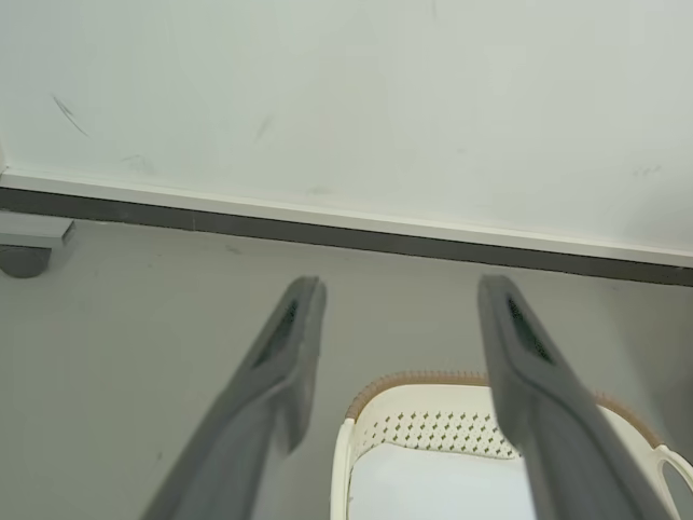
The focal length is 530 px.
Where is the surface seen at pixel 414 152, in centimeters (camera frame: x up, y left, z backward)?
(15.5, -9.9, -75.3)

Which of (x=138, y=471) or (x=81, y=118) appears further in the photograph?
(x=81, y=118)

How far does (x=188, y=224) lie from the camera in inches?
33.06

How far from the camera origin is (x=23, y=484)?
52.9cm

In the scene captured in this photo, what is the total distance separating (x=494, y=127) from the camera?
28.35 inches

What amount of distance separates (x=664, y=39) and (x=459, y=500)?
60.8 cm

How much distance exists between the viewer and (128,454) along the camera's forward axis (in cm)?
56.5

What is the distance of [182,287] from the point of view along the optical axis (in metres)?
0.755

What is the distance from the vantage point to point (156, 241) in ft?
2.699

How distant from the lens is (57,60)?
2.276 feet

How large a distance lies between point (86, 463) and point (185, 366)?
0.481ft

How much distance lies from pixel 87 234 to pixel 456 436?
2.009 ft

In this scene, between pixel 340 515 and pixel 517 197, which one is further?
pixel 517 197

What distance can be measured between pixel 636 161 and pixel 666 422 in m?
0.369

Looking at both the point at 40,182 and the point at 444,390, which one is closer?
the point at 444,390

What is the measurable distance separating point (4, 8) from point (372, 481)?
697 millimetres

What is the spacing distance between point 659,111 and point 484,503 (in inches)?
22.30

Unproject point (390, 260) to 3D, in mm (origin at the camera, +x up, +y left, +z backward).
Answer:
(0, -73, -850)

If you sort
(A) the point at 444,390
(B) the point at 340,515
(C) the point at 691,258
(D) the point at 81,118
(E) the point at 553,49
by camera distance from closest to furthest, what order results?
(B) the point at 340,515 → (A) the point at 444,390 → (E) the point at 553,49 → (D) the point at 81,118 → (C) the point at 691,258

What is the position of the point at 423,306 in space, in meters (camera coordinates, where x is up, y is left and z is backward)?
(-0.069, -0.115, -0.780)

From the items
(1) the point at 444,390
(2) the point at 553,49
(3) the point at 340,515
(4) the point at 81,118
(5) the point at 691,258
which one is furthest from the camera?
(5) the point at 691,258

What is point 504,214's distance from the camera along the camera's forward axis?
2.659ft

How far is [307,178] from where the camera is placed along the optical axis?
78.7 cm
